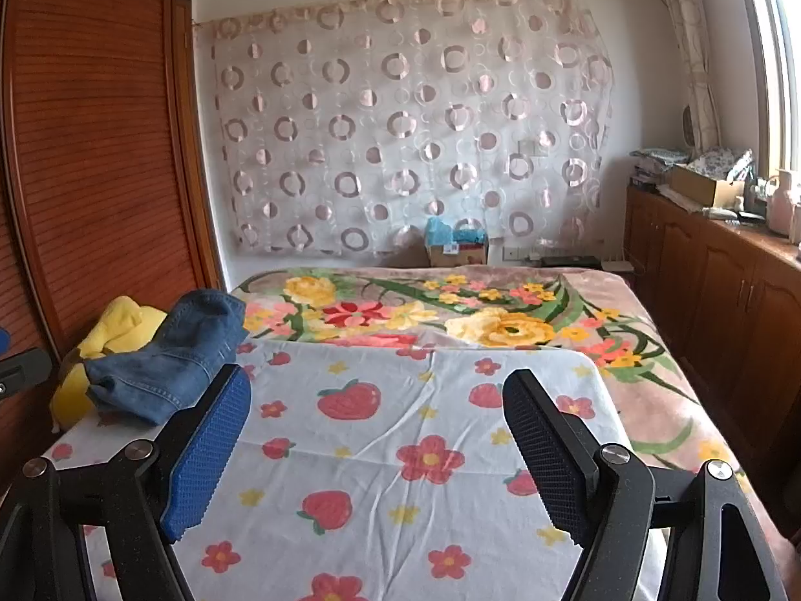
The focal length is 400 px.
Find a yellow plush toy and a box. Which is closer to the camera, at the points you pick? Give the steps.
Yellow plush toy: pixel (127, 325), depth ≈ 75.1 cm
Box: pixel (468, 254), depth ≈ 195.3 cm
Compare the depths: 75.1 < 195.3
Closer: yellow plush toy
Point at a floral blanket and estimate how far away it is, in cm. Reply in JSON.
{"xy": [589, 313], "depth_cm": 112.8}
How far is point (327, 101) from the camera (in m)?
2.035
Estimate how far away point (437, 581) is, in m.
0.235
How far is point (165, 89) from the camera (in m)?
1.159
